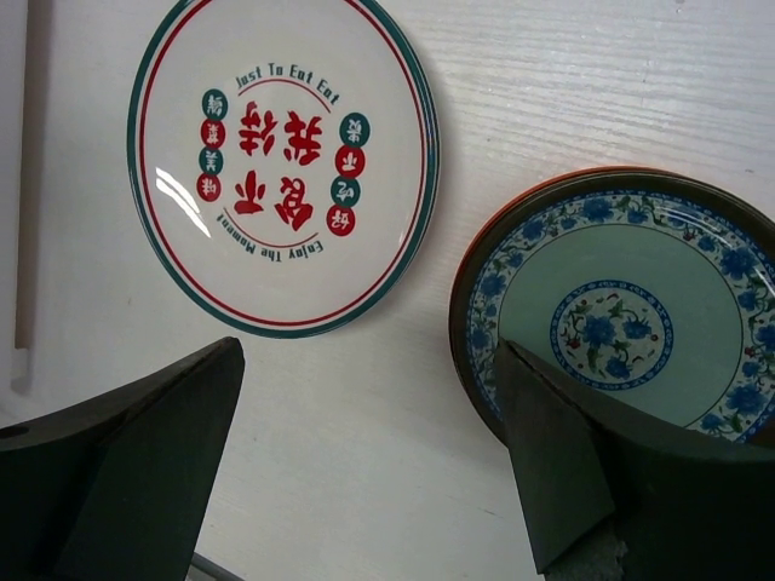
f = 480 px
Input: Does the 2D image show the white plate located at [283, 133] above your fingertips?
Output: yes
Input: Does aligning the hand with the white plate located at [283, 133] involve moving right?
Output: no
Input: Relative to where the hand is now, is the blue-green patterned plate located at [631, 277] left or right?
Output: right
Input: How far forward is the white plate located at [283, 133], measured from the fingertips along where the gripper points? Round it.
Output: 16 centimetres
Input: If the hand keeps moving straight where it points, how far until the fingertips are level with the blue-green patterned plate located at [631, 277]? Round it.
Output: 6 centimetres
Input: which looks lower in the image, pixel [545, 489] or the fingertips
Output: pixel [545, 489]
